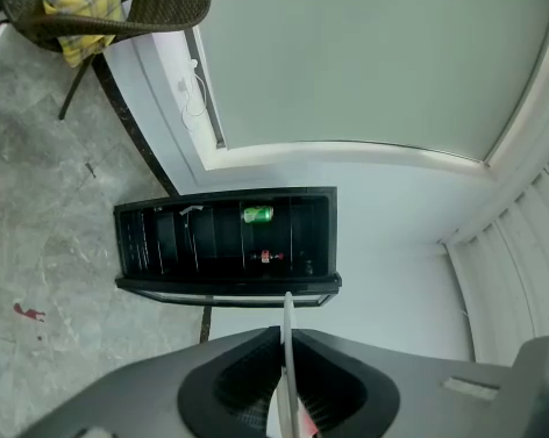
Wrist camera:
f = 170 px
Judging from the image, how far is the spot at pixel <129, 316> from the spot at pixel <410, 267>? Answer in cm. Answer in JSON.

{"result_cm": 237.5}

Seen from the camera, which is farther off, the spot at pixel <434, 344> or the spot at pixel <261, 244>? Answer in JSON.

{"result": "spot at pixel <434, 344>"}

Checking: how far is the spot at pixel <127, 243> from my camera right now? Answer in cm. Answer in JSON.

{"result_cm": 74.4}

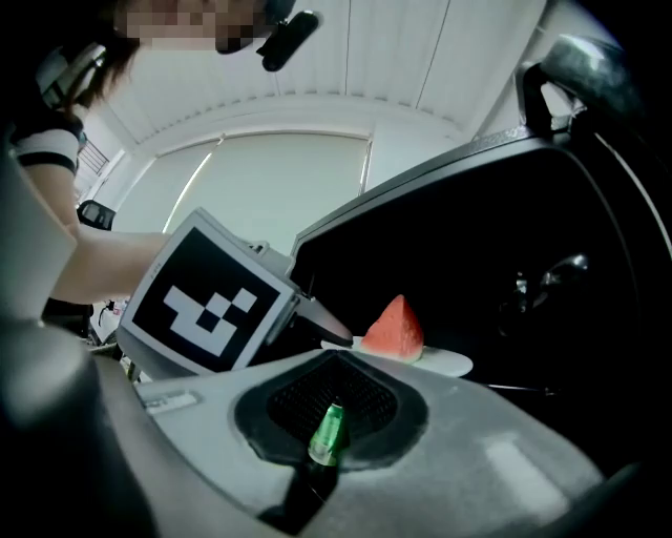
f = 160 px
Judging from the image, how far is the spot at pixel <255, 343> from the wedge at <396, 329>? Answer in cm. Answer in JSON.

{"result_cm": 12.1}

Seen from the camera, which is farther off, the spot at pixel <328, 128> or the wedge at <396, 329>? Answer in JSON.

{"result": "spot at pixel <328, 128>"}

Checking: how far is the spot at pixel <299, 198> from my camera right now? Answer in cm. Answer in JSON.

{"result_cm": 103.2}

